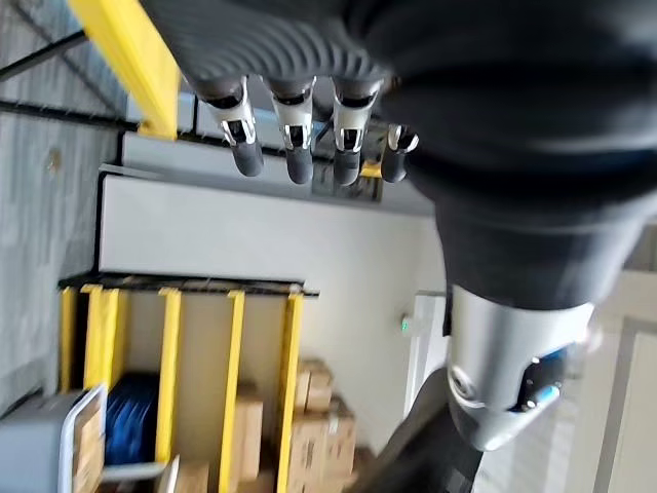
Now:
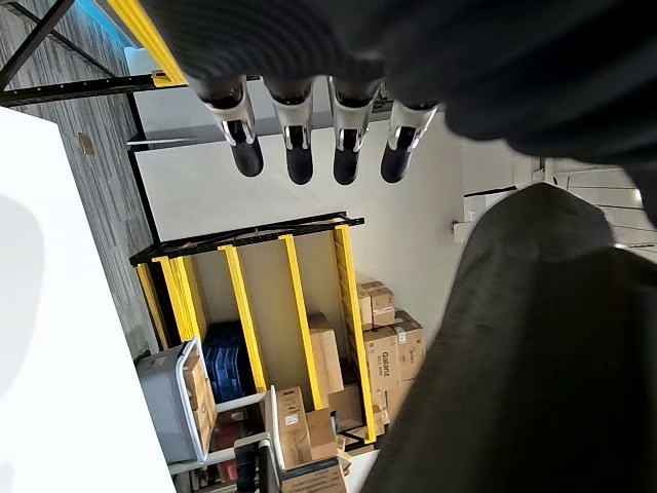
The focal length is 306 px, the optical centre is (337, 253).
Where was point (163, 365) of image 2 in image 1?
[53, 411]
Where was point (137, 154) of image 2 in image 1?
[107, 179]
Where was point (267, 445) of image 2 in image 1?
out of view
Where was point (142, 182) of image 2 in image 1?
[101, 207]
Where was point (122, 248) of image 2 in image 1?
[54, 268]
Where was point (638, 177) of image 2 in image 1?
moved
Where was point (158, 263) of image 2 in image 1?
[87, 294]
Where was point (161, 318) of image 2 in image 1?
[71, 355]
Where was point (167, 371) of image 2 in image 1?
[55, 419]
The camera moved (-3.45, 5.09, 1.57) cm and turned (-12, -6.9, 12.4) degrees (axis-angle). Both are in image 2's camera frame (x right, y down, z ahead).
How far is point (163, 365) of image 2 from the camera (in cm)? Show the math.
Match in image 1: (53, 411)
Lens distortion: small
Without the rotation = (53, 411) rotated by (12, 6.9, -12.4) degrees = (162, 370)
Disparity in y = 370 - 365 = 5 px, too small to triangulate
Depth ~ 141.2 cm
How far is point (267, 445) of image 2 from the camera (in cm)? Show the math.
Match in image 1: out of view, so can't triangulate
Depth ~ 137.7 cm
